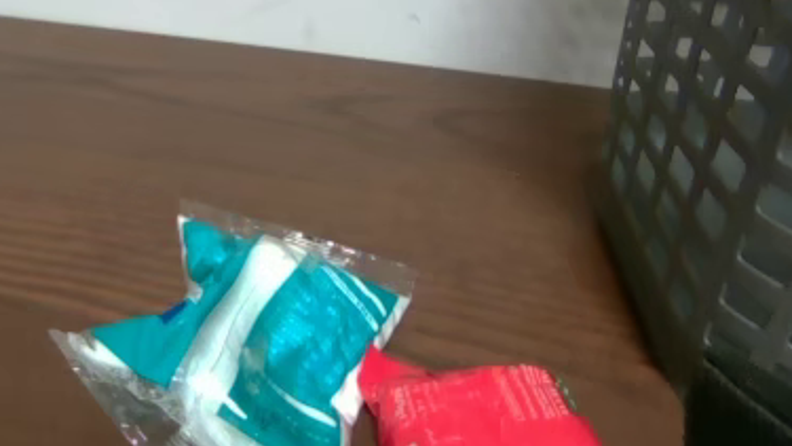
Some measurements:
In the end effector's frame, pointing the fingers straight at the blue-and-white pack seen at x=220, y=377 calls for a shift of 3 cm to the left and 10 cm down.
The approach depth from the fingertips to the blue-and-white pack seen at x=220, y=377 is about 10 cm.
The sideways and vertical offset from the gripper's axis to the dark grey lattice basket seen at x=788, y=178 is 16 cm to the right and 3 cm down.
